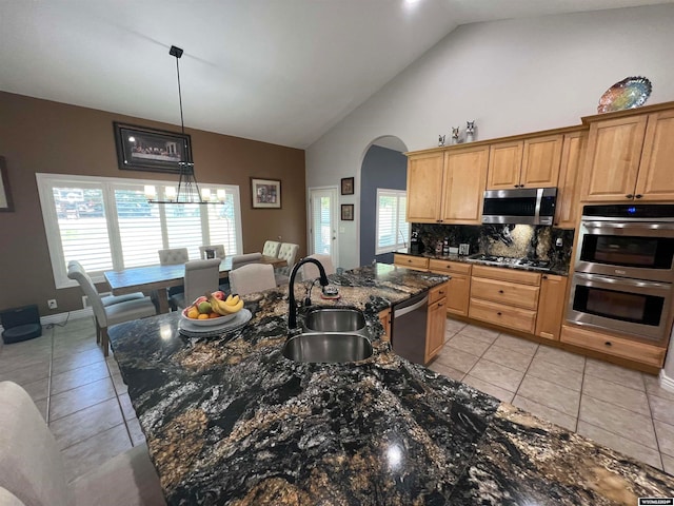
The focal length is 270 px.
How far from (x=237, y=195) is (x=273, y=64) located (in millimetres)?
2435

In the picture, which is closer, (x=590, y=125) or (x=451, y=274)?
(x=590, y=125)

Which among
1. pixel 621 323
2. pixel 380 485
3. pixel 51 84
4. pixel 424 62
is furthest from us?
pixel 424 62

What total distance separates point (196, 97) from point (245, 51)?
1.13 m

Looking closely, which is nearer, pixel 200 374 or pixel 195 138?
pixel 200 374

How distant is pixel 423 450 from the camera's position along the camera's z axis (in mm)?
750

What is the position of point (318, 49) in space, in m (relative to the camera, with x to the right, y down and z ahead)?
(-0.24, -2.66, 3.56)

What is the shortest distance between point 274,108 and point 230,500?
16.5 ft

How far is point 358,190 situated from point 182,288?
11.5 feet

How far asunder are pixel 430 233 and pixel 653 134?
2502 mm

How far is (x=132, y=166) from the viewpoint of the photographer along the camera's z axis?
13.5 ft

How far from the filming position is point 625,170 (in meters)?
2.46

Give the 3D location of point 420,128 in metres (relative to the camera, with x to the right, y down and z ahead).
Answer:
(1.30, -1.94, 4.25)

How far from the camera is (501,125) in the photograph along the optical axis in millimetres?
3516

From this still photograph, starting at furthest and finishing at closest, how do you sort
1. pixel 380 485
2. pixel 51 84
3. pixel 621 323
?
pixel 51 84 > pixel 621 323 > pixel 380 485

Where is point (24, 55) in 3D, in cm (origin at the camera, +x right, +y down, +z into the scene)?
(-325, -206, 285)

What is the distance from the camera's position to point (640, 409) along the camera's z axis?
2.15m

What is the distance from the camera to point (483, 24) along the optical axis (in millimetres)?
3523

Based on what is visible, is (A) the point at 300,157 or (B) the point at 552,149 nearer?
(B) the point at 552,149

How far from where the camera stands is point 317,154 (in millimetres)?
6082

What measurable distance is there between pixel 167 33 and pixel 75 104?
186 centimetres

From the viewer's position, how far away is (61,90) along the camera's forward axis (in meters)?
3.35

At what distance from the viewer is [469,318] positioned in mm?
3664
